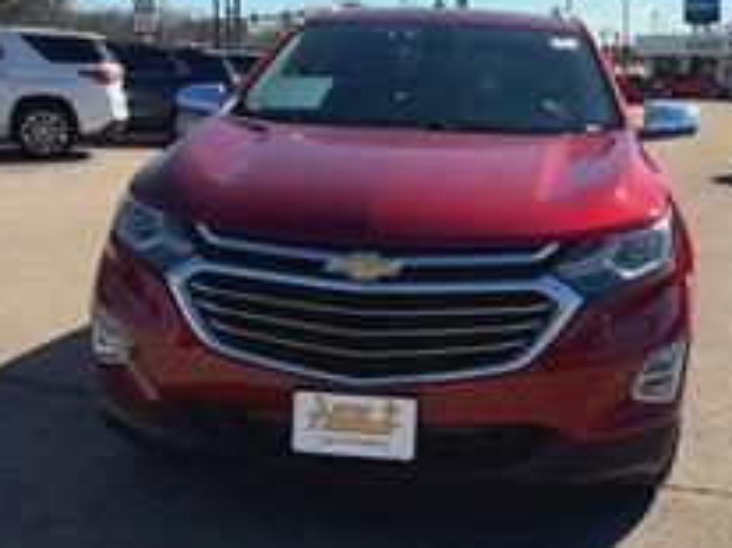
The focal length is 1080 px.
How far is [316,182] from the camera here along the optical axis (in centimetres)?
328

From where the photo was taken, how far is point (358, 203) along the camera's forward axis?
311cm

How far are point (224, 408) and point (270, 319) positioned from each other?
0.28 m

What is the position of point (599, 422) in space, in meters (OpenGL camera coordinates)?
(0.66, -0.42, -3.00)

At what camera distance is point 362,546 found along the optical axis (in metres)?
3.38

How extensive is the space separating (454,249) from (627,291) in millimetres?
529

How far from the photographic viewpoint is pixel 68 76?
1511 cm

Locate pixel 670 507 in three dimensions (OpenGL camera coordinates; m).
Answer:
(1.07, -0.81, -3.73)

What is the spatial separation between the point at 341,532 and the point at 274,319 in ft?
2.73

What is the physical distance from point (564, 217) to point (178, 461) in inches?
52.8

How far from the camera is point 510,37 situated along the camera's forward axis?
4899mm

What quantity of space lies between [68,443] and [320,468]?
1.63 metres

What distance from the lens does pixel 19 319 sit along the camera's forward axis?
6.15 meters

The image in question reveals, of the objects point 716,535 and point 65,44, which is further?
point 65,44

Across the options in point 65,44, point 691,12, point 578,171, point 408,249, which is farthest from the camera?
point 691,12

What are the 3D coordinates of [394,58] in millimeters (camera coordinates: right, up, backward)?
(131, 948, -4750)

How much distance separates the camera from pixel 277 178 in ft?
10.9

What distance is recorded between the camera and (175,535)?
346 centimetres

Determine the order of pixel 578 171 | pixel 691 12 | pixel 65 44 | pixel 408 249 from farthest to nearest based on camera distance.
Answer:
1. pixel 691 12
2. pixel 65 44
3. pixel 578 171
4. pixel 408 249

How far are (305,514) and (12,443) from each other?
1.36 meters

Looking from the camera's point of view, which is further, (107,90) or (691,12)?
(691,12)

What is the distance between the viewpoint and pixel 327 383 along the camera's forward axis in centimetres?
296

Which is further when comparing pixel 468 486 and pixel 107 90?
pixel 107 90
